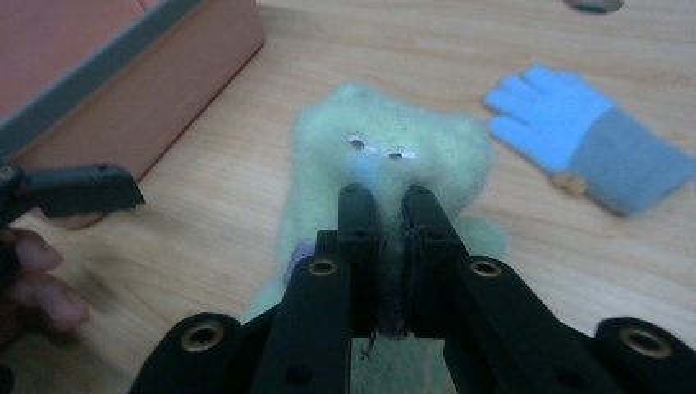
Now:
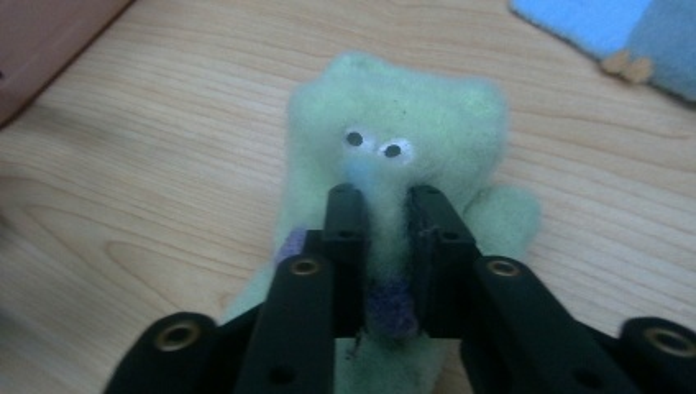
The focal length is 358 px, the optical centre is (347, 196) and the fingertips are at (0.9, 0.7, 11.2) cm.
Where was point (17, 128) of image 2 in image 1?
[114, 218]
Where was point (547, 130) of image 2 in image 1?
[513, 229]
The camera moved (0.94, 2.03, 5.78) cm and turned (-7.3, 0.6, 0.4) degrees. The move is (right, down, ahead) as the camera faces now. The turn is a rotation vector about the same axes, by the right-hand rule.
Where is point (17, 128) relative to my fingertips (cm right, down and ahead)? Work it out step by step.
Match in image 1: (114, 218)
Lens distortion: small
With the camera's turn undone = (114, 218) rotated by (7.3, -0.6, -0.4) degrees = (109, 174)
Shift in x = 109 − 17 = 92 px
Pixels from centre = 109 − 347 = -238 px
Depth = (focal length × move right − pixels from centre × move ahead) / shift = (358 × 0.94 − (-238) × 5.78) / 92 = (336.52 − (-1375.64)) / 92 = 1712.16 / 92 = 18.6 cm
Right of the camera ≈ -17.3 cm
Down from the camera ≈ -3.6 cm
From the fingertips = (right, down, depth) − fingertips = (-17.3, -3.6, 18.6) − (0.9, 0.7, 11.2) = (-18.2, -4.3, 7.4) cm
Between the fingers? no
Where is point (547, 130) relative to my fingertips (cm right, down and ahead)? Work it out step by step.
Match in image 1: (513, 229)
Lens distortion: small
With the camera's turn undone = (513, 229) rotated by (7.3, -0.6, -0.4) degrees = (508, 182)
Shift in y = 182 − 130 = 52 px
Pixels from centre = 182 − 196 = -14 px
Depth = (focal length × move down − pixels from centre × move ahead) / shift = (358 × 2.03 − (-14) × 5.78) / 52 = (726.74 − (-80.92)) / 52 = 807.66 / 52 = 15.5 cm
Right of the camera = (x − centre x) × depth / focal length = (547 − 347) × 15.5 / 358 = 8.7 cm
Down from the camera = (y − centre y) × depth / focal length = (130 − 196) × 15.5 / 358 = -2.9 cm
From the fingertips = (right, down, depth) − fingertips = (8.7, -2.9, 15.5) − (0.9, 0.7, 11.2) = (7.8, -3.6, 4.3) cm
Between the fingers? no
